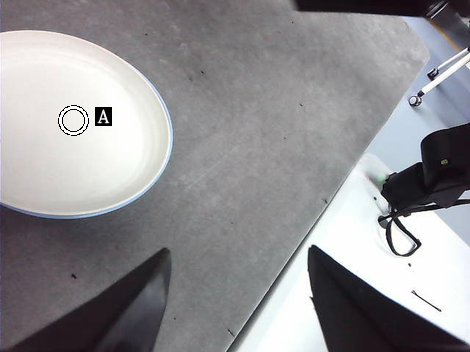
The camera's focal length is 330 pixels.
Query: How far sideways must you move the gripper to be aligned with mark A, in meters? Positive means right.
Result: -0.167
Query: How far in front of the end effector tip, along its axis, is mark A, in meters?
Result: 0.226
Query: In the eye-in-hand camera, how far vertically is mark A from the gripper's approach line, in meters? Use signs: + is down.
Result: -0.007
